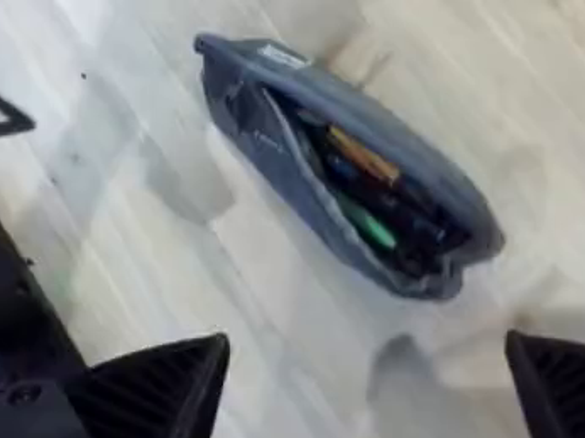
Prompt: Point to the bag. Answer 'NOT_FOUND' if you can't see it.
Response: (x=352, y=169)

